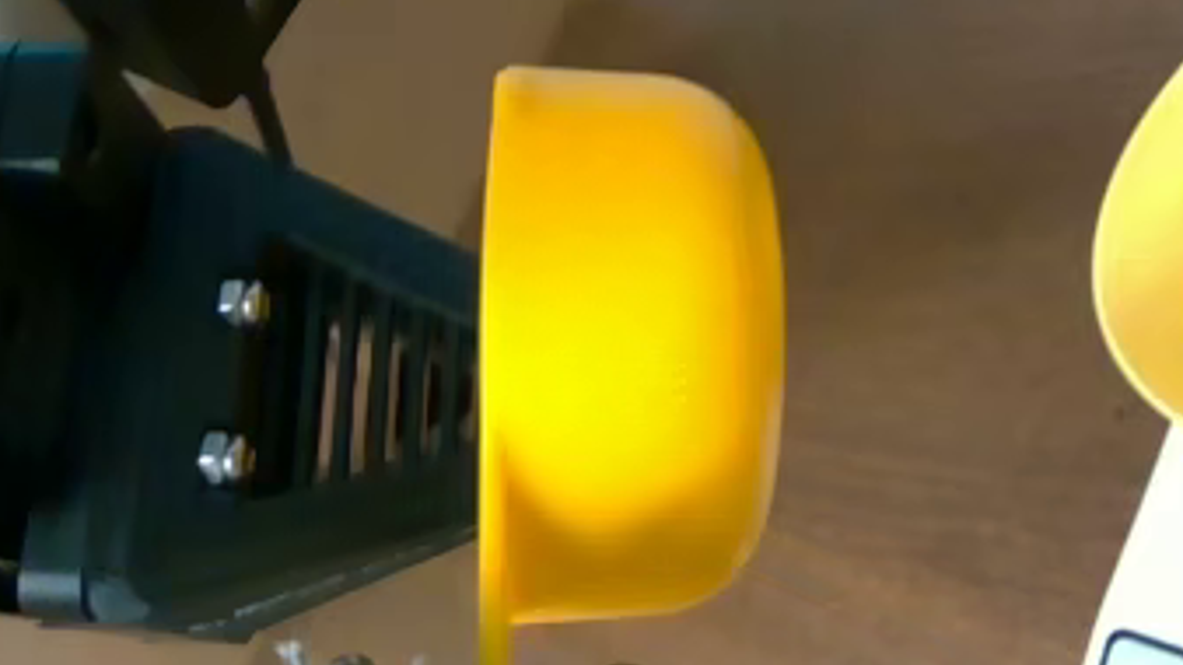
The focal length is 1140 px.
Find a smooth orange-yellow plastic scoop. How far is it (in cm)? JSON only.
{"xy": [628, 355], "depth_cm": 10.6}
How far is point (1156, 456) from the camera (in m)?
0.314
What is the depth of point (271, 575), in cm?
14.4
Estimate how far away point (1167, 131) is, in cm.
25.7
